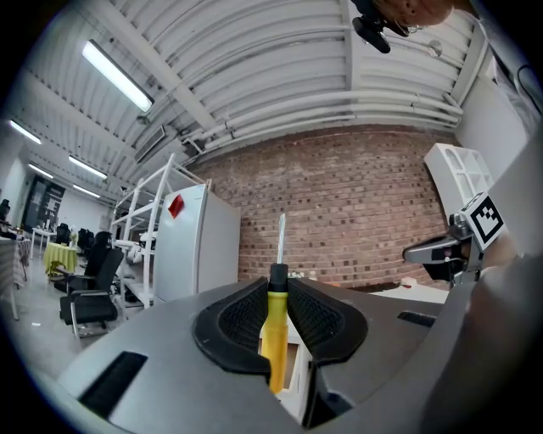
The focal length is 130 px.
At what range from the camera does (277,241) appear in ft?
3.820

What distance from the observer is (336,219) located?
1.057 meters

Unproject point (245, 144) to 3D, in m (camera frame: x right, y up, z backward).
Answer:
(-0.426, 1.029, -1.662)

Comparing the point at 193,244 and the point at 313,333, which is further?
the point at 193,244

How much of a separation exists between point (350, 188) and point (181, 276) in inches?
59.00

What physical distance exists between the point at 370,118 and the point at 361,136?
0.294 meters

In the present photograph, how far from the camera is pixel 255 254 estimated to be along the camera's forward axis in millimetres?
1187

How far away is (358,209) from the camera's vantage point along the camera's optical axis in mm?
1018

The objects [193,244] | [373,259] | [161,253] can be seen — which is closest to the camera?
[193,244]

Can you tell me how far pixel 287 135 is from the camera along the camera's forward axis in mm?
1490

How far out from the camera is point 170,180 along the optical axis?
118.5cm

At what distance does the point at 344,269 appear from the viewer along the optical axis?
932mm

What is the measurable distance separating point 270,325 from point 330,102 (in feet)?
5.980

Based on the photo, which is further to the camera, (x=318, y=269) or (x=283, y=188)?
(x=283, y=188)

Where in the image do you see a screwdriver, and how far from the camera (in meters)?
(272, 336), 0.083 meters

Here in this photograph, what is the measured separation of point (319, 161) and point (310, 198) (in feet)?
1.450

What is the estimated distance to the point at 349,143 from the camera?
3.951 feet

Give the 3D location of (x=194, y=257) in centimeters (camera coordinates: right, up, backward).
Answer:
(-48.2, -24.4, -67.4)
